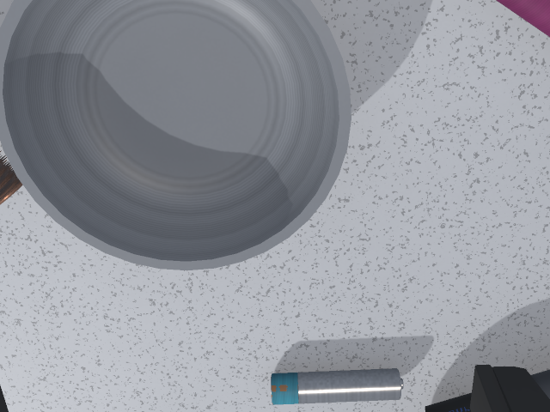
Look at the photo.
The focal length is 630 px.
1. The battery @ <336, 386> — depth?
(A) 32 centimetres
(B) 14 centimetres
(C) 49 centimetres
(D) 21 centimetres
(D)
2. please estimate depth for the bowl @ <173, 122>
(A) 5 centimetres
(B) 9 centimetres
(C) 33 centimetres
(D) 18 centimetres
(D)
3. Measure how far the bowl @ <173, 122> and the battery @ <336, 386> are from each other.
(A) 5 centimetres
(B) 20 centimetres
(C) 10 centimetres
(C)
